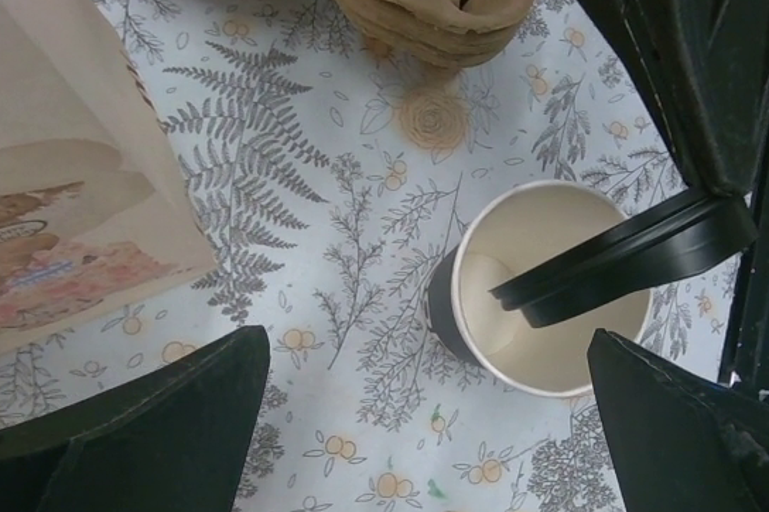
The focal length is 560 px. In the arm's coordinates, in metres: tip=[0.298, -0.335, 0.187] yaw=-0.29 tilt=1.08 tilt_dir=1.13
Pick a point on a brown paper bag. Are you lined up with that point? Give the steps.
Brown paper bag: pixel (95, 228)
Spot straight below the gripper: (353, 359)
Gap right in the picture ≈ -0.094 m
Gap up in the picture ≈ 0.033 m
Picture right, in the arm's axes = (cos(yaw), sin(yaw)) = (cos(-0.29), sin(-0.29)) = (0.958, -0.286)
Picture up, in the arm's axes = (-sin(yaw), cos(yaw)) = (0.286, 0.958)
Move = gap right · picture right + gap up · picture up = -0.094 · (0.958, -0.286) + 0.033 · (0.286, 0.958) = (-0.081, 0.058) m
New position = tip + move = (0.298, -0.335) + (-0.081, 0.058) = (0.217, -0.277) m
Length of the move = √((-0.081)² + 0.058²) = 0.100 m
Lined up (within 0.02 m)? 0.100 ≥ 0.02, so no
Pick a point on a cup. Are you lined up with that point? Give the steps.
Cup: pixel (540, 219)
Spot straight below the gripper: (353, 359)
Gap right in the picture ≈ 0.075 m
Gap up in the picture ≈ 0.062 m
Picture right, in the arm's axes = (cos(yaw), sin(yaw)) = (cos(-0.29), sin(-0.29)) = (0.958, -0.286)
Picture up, in the arm's axes = (-sin(yaw), cos(yaw)) = (0.286, 0.958)
Move = gap right · picture right + gap up · picture up = 0.075 · (0.958, -0.286) + 0.062 · (0.286, 0.958) = (0.090, 0.038) m
New position = tip + move = (0.298, -0.335) + (0.090, 0.038) = (0.388, -0.297) m
Length of the move = √(0.090² + 0.038²) = 0.098 m
Lined up (within 0.02 m)? 0.098 ≥ 0.02, so no
